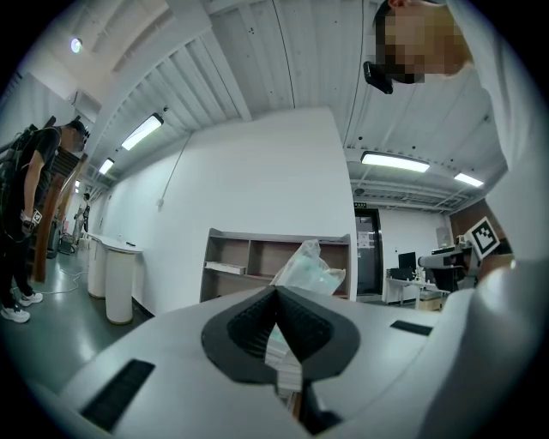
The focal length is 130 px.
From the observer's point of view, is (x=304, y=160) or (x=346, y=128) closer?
(x=304, y=160)

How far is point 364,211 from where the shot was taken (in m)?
3.40

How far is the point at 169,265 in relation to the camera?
1012mm

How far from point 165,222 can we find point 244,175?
3.360ft

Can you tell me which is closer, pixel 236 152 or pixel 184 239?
pixel 184 239

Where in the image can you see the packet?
(307, 267)

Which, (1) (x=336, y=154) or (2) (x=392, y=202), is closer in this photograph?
(1) (x=336, y=154)

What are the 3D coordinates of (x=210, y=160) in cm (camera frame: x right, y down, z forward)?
(-72.5, -66.6, 131.2)

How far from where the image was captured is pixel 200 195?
3.860ft

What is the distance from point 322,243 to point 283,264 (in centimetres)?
29.1

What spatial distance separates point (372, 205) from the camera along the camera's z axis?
3.10m

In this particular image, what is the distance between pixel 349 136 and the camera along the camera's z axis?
162.6 cm

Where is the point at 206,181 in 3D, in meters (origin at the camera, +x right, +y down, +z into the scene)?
(-0.702, -0.392, 1.217)

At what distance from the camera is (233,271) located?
0.69 meters

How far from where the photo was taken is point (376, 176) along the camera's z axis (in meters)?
2.32

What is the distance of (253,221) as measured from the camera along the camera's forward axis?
0.96 meters

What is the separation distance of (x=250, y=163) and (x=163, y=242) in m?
1.22

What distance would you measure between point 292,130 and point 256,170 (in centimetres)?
61.0
